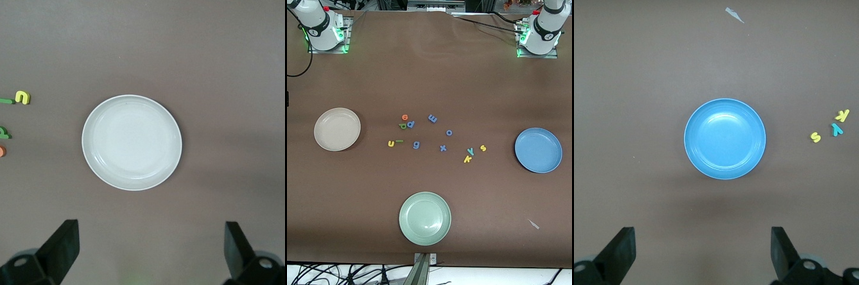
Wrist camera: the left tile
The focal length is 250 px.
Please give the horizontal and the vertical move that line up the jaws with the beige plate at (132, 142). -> left by 6.4 cm; up by 0.7 cm
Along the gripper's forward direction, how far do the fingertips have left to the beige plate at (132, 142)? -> 35.3 cm
